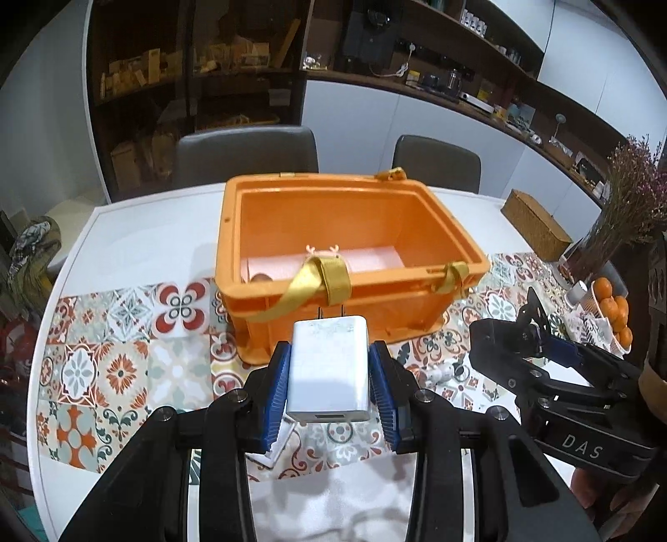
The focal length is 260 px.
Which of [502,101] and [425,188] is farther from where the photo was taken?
[502,101]

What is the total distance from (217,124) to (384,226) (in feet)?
2.93

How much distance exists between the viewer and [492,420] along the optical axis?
60 millimetres

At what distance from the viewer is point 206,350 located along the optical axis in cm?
29.3

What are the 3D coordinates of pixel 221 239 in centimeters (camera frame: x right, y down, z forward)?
(-10.0, -4.1, 21.9)

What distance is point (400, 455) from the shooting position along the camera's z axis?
247 millimetres

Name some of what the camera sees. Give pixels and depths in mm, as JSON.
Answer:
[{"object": "white plug charger", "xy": [329, 370], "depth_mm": 104}, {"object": "orange plastic crate", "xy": [353, 245], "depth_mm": 423}]

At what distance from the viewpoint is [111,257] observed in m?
0.35

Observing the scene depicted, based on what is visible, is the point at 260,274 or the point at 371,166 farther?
the point at 371,166

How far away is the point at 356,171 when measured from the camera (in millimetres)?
1043

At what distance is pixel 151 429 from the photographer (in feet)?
0.18

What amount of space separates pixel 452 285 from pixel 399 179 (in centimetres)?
19.8

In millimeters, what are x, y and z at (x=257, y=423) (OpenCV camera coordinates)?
(-23, 44, 69)

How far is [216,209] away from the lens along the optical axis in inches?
18.81

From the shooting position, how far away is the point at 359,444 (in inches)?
9.85

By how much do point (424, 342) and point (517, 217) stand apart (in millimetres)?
641

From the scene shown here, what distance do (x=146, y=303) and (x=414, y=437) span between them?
39.4 centimetres

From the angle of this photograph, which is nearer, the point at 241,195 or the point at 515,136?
the point at 241,195
